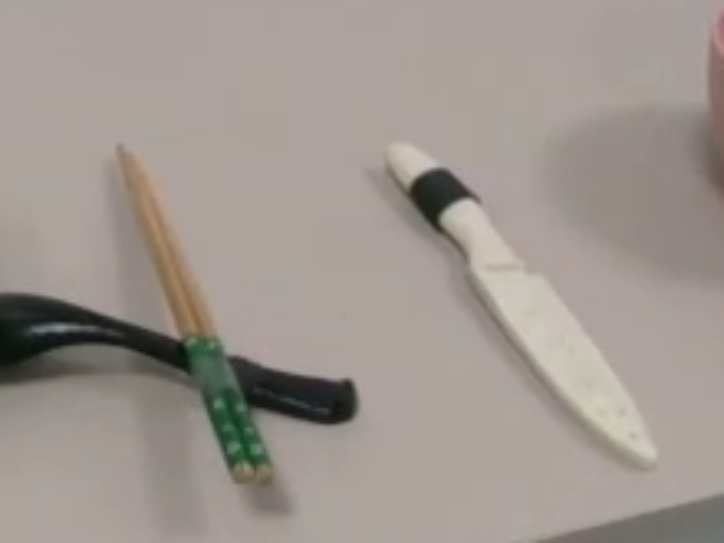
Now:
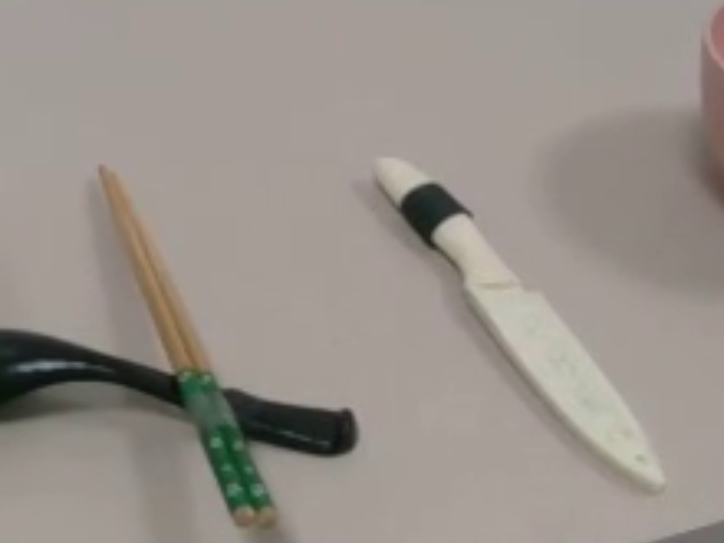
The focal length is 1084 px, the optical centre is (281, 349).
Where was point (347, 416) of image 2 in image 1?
[347, 386]
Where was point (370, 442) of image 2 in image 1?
[369, 412]
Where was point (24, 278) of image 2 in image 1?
[39, 243]
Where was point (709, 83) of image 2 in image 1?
[716, 79]
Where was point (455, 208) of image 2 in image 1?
[463, 193]
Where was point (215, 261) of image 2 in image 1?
[227, 237]
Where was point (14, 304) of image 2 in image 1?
[29, 267]
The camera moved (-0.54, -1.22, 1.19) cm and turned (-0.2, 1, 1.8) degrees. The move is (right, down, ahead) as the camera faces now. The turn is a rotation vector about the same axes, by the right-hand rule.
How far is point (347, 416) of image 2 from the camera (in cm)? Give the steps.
Same point in image 1: (347, 386)
Lens distortion: small
Without the rotation = (347, 386) rotated by (0.2, -1, -1.8) degrees = (329, 380)
Shift in y = 380 - 416 = -36 px
Pixels from centre = 380 - 349 = 31 px
Depth = (focal length * move down - pixels from centre * move ahead) / shift = (1084 * (-1.22) - 31 * 1.19) / (-36) = (-1322.48 - 36.89) / (-36) = -1359.37 / (-36) = 37.8 cm
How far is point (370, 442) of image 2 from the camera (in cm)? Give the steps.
Same point in image 1: (369, 412)
Lens distortion: small
Without the rotation = (369, 412) rotated by (0.2, -1, -1.8) degrees = (352, 406)
Shift in y = 406 - 442 = -36 px
Pixels from centre = 406 - 349 = 57 px
Depth = (focal length * move down - pixels from centre * move ahead) / shift = (1084 * (-1.22) - 57 * 1.19) / (-36) = (-1322.48 - 67.83) / (-36) = -1390.31 / (-36) = 38.6 cm
